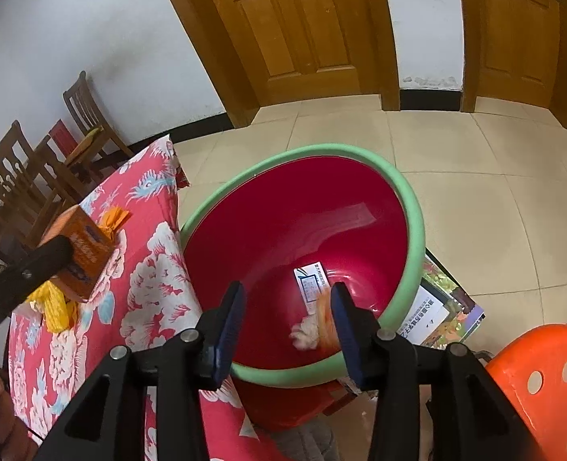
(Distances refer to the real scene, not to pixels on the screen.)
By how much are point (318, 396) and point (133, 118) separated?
1973mm

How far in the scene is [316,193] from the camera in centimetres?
31.1

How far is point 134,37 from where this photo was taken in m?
0.923

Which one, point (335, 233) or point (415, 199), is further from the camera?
point (335, 233)

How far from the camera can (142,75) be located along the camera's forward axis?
116.6cm

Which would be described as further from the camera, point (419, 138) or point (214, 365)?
point (419, 138)

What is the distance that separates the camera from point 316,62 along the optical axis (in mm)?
1174

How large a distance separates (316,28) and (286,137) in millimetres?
649

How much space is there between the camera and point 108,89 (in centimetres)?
124.0

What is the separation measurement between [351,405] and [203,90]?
161.2 cm

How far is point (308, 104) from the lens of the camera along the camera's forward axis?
1.356m

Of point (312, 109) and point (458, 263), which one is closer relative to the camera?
point (458, 263)

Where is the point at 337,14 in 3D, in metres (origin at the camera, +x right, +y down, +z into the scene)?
(0.272, -1.101, 0.888)

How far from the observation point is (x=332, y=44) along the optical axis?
3.448 feet

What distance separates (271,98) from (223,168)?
0.600 m

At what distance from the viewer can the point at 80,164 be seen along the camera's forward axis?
1.207 metres

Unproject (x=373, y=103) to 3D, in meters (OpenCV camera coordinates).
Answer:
(0.494, -0.700, 1.186)

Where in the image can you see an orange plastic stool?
[549,385]
